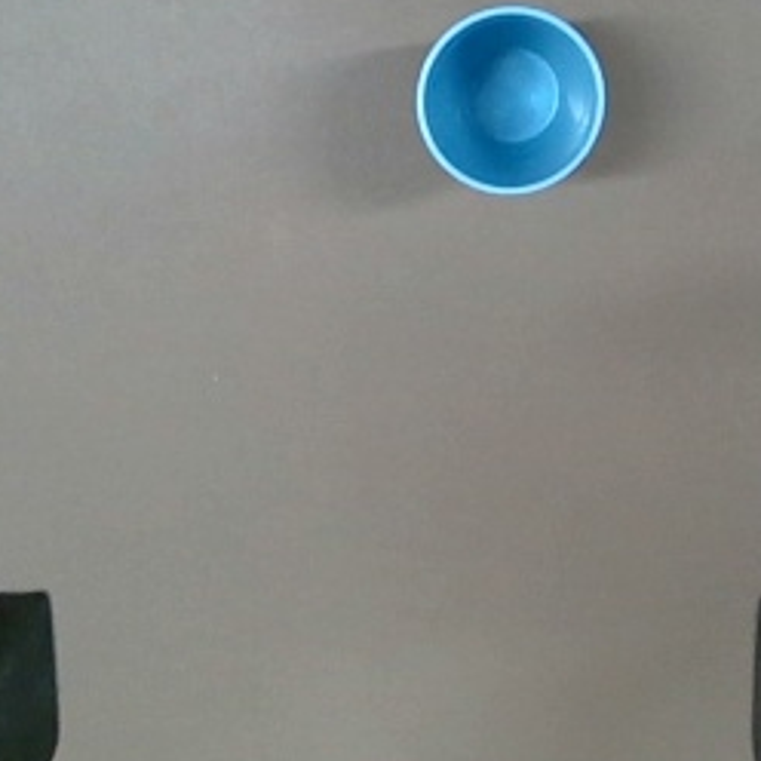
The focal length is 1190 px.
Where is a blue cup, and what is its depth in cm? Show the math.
Position in the image: (513, 84)
Opposite edges: (512, 7), (512, 194)
Span in the image = 194 - 7 = 187 px
Physical span ≈ 8.2 cm
Depth = focal length × physical span / span in the image = 1190 × 8.2 / 187 = 52.2 cm
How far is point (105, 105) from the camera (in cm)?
59.9
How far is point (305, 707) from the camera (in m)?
0.64
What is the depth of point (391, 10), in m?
0.59
